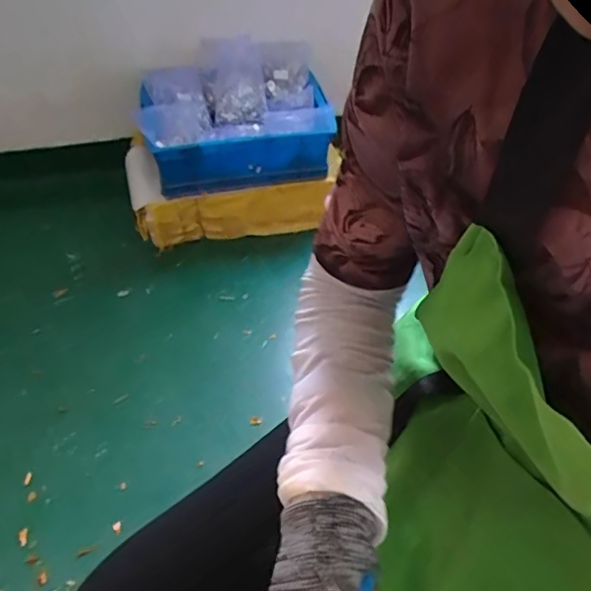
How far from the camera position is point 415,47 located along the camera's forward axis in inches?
10.15

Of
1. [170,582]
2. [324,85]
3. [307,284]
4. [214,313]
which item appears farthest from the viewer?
[324,85]

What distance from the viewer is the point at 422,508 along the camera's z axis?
0.447 m

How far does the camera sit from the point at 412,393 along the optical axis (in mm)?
451

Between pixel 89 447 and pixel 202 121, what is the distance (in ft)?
2.999

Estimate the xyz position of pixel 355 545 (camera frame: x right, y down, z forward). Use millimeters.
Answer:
(34, 139, 297)

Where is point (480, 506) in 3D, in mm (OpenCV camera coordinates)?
(144, 164, 413)

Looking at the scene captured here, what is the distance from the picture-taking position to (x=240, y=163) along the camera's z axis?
59.07 inches

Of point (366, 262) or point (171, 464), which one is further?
point (171, 464)

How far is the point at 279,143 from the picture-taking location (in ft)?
5.028

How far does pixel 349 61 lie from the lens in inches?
66.86

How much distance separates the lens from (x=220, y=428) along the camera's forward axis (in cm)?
119.9

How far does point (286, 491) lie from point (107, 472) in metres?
0.932

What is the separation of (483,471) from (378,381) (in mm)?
117

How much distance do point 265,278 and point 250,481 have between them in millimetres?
954

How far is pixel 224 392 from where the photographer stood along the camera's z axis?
126.4 cm

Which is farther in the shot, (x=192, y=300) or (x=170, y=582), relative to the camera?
(x=192, y=300)

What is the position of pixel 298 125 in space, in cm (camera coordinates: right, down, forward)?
(0.9, -48.4, 151.1)

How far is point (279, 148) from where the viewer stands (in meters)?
1.532

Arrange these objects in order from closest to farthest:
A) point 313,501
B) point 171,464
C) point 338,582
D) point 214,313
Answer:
point 338,582, point 313,501, point 171,464, point 214,313

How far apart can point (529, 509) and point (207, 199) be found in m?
1.290

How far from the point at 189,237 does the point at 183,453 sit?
67.9 cm
